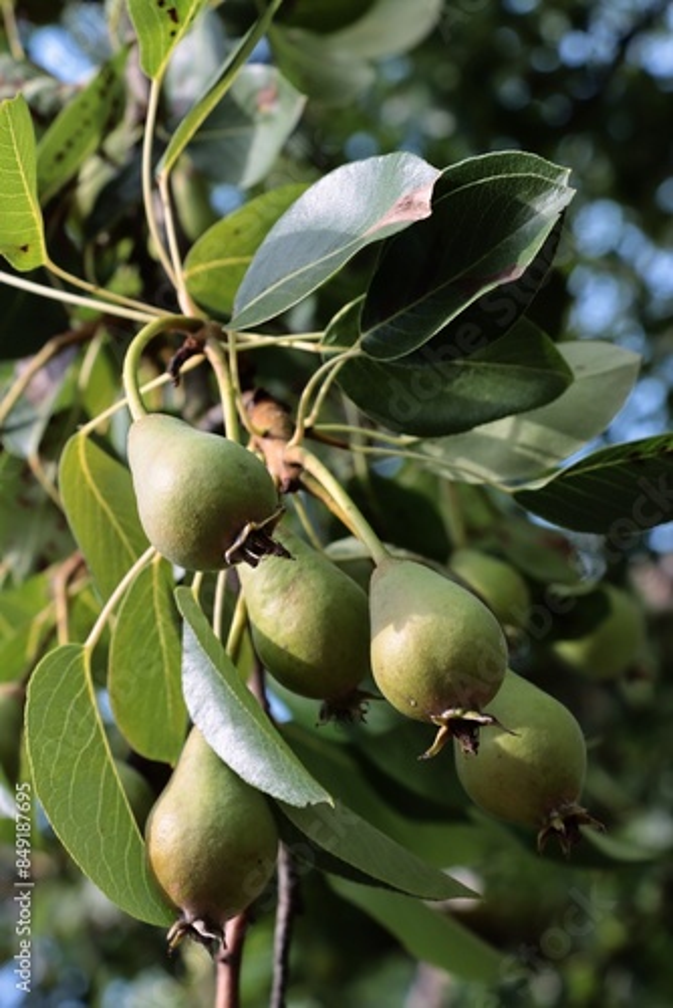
Operator: The pear stem at (343, 505) length in millimeters? Leave out the unit.
Robot: 35
Operator: Teleop here, how wide is the cluster of pear at (335, 662) so I can set the jaws in millimeters? Leave out the unit.
Robot: 103
Operator: Quick check: width of the pear stem at (343, 505) in millimeters? Leave out the unit.
Robot: 3
